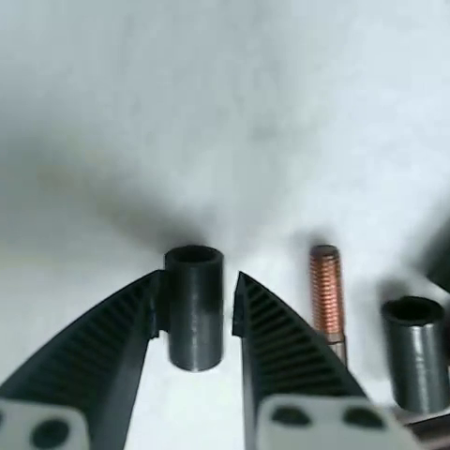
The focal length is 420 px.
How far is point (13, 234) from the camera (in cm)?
14.1
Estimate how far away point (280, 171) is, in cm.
13.1
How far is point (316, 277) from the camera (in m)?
0.138
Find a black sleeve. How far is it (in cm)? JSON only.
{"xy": [195, 322], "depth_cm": 12.5}
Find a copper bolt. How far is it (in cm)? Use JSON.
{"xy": [326, 291], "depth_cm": 13.6}
